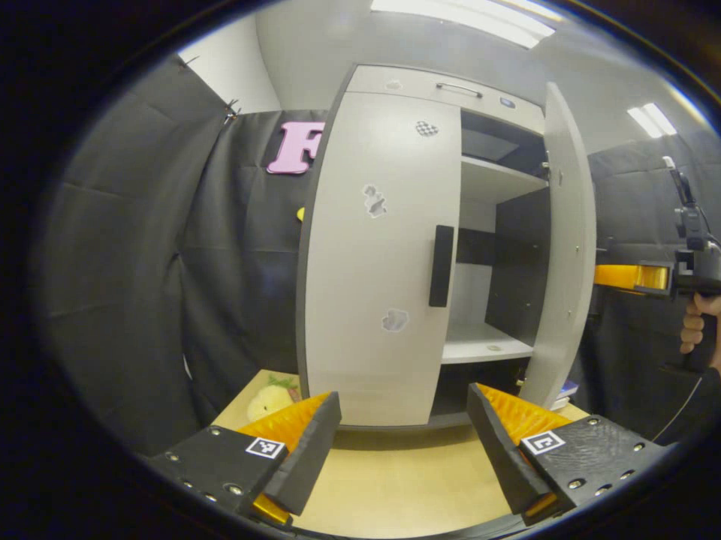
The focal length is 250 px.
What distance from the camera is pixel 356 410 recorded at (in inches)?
17.12

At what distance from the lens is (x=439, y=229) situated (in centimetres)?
37.0

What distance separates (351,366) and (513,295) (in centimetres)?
49.8

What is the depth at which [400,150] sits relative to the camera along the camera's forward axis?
15.67 inches

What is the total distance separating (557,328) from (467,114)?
1.970 feet

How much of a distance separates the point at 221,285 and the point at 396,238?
0.763 meters

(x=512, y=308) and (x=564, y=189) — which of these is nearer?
(x=564, y=189)

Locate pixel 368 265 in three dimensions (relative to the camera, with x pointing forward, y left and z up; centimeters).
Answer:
(41.3, -1.3, 0.8)

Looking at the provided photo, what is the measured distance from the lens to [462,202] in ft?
2.282

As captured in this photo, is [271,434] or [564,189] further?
[564,189]

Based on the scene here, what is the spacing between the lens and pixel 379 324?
0.419 metres

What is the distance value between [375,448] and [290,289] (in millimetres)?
679

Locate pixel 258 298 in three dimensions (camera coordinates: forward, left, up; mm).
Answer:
(879, 403, -124)

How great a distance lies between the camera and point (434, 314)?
41.6 centimetres

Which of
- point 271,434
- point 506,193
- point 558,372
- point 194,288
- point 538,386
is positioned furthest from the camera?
point 194,288

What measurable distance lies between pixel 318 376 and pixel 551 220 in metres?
0.641

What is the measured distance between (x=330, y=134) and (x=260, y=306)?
741 millimetres

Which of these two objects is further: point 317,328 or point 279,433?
point 317,328

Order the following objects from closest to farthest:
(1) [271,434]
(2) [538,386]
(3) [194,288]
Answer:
(1) [271,434] → (2) [538,386] → (3) [194,288]

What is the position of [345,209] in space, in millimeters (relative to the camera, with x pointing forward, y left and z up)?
(407, 28, 119)

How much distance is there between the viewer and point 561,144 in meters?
0.329

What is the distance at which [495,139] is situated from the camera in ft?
1.659

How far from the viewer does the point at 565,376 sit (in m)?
0.317
